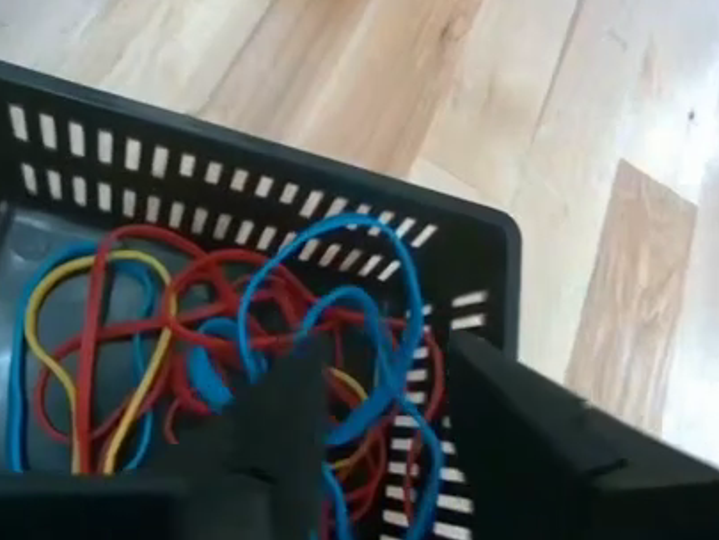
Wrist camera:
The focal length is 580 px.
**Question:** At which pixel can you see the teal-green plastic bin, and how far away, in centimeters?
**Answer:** I can't spot any teal-green plastic bin.

